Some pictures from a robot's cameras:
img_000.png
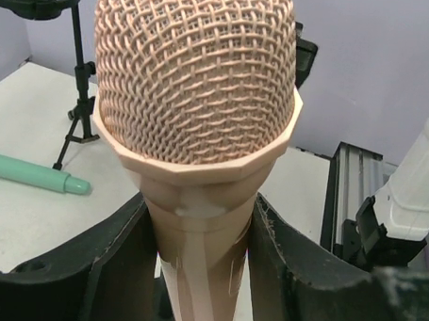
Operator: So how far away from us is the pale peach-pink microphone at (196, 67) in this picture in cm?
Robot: ~6.8 centimeters
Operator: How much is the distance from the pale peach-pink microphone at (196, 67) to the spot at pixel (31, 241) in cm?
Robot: ~54.7 centimeters
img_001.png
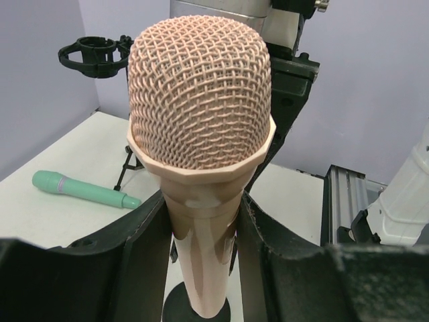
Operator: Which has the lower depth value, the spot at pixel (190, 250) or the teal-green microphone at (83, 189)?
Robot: the spot at pixel (190, 250)
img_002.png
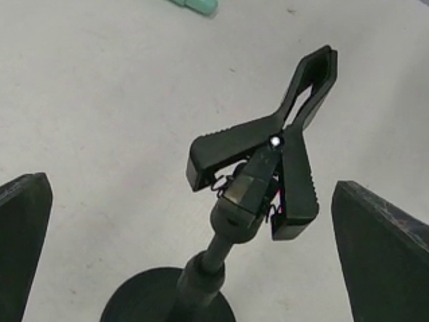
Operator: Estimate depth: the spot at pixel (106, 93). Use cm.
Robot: ~53.9 centimeters
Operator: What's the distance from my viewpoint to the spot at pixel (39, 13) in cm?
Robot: ~57.8 centimeters
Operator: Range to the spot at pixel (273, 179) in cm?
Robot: ~19.9 centimeters
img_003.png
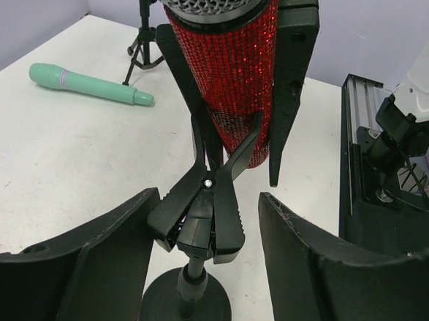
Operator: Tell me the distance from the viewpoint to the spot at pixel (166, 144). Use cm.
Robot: ~51.4 centimeters
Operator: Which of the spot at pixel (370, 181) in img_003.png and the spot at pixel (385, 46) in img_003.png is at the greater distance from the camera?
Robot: the spot at pixel (385, 46) in img_003.png
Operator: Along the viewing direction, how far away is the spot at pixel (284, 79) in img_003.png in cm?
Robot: ~17.8 centimeters
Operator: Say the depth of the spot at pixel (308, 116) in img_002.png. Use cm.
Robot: ~21.4 centimeters
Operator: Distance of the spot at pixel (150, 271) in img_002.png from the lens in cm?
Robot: ~43.9 centimeters
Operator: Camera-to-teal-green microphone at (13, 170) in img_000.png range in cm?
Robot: ~57.9 centimeters
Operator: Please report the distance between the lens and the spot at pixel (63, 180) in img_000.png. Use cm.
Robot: ~58.3 centimeters
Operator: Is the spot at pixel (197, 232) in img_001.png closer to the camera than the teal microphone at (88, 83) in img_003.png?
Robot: yes
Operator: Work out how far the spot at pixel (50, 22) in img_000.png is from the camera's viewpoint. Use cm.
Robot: ~79.7 centimeters
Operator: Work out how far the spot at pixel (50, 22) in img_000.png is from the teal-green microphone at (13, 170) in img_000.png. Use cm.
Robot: ~38.8 centimeters
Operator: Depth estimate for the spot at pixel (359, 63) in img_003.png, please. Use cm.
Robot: ~72.6 centimeters
